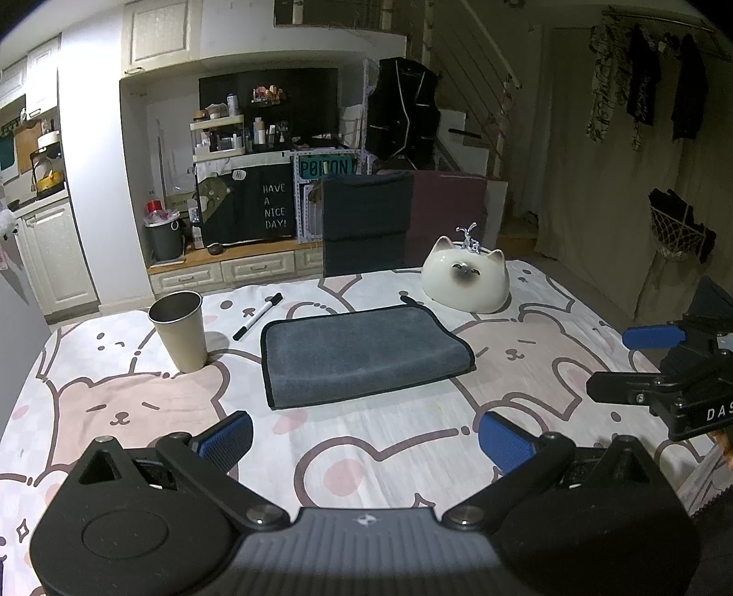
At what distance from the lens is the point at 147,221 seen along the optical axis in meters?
1.789

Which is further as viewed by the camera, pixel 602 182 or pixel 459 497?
pixel 602 182

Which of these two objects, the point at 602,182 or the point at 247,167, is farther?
the point at 602,182

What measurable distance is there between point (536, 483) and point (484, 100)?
2.576 meters

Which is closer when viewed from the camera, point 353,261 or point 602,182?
point 353,261

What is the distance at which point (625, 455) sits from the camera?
0.242ft

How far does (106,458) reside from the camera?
2.93 inches

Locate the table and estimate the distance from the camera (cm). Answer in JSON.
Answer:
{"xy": [412, 463], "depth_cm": 37.6}

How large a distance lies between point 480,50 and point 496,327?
2.261 metres

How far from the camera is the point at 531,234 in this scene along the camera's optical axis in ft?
8.997

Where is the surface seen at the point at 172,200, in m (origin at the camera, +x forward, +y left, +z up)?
(2.052, 1.394, 0.963)

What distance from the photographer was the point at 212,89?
1.664 m

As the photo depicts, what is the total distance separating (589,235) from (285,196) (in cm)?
235.9

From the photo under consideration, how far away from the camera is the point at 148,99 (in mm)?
1560

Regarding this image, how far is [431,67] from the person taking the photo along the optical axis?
166.0 centimetres

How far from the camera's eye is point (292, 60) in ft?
5.371

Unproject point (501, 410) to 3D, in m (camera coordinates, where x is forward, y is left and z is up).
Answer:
(0.443, -0.189, -0.105)

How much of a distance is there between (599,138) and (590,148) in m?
0.628
